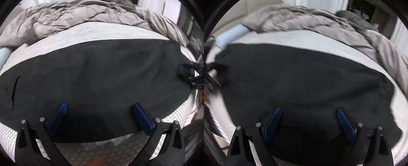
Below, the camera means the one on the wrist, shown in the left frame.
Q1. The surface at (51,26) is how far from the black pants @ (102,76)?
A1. 50.3 centimeters.

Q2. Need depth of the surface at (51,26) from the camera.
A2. 34.1 centimeters.

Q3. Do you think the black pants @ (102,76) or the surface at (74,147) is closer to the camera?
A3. The surface at (74,147).

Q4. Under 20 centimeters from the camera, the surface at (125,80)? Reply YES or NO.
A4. YES.

